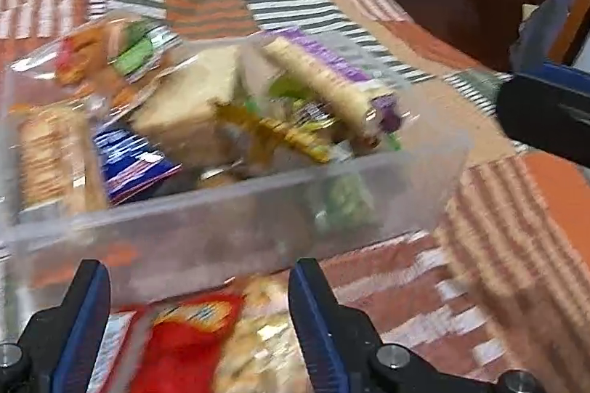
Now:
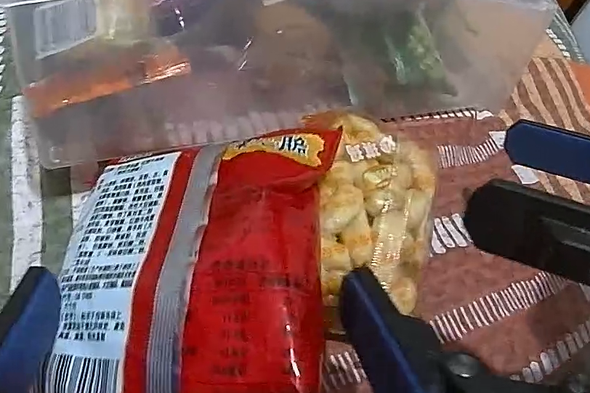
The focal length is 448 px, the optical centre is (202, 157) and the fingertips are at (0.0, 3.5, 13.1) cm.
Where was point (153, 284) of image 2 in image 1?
out of view
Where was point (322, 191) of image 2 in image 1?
[225, 344]
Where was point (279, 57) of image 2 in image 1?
[214, 231]
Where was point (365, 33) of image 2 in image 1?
[292, 195]
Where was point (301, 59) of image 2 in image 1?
[233, 230]
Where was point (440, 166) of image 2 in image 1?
[359, 296]
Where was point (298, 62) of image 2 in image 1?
[230, 233]
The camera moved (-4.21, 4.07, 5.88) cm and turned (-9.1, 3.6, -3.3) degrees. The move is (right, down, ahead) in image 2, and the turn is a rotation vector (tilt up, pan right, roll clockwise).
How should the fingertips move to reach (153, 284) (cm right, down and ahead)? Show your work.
Match in image 1: out of view, so can't triangulate
Estimated depth ≈ 10.0 cm
Right of the camera ≈ -1.1 cm
Down from the camera ≈ 3.0 cm
From the fingertips = (right, down, depth) − fingertips = (-1.1, 3.0, 10.0) − (0.0, 3.5, 13.1) = (-1.1, -0.5, -3.1) cm
If I closed now, would that point be between the fingertips? maybe
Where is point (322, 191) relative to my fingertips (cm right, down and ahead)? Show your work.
Match in image 1: (225, 344)
Lens distortion: significant, but it mostly cancels in the depth
Corrected for the turn = (225, 344) rotated by (9.1, -3.6, 3.3) degrees = (188, 265)
Shift in x = 188 − 322 = -134 px
Pixels from centre = 188 − 202 = -14 px
Depth = (focal length × move right − pixels from centre × move ahead) ÷ shift = (448 × (-4.21) − (-14) × 5.88) ÷ (-134) = (-1886.08 − (-82.32)) ÷ (-134) = -1803.76 ÷ (-134) = 13.5 cm
Right of the camera = (x − centre x) × depth ÷ focal length = (322 − 202) × 13.5 ÷ 448 = 3.6 cm
Down from the camera = (y − centre y) × depth ÷ focal length = (191 − 157) × 13.5 ÷ 448 = 1.0 cm
From the fingertips = (right, down, depth) − fingertips = (3.6, 1.0, 13.5) − (0.0, 3.5, 13.1) = (3.6, -2.5, 0.4) cm
If I closed now, would that point be between the fingertips? no
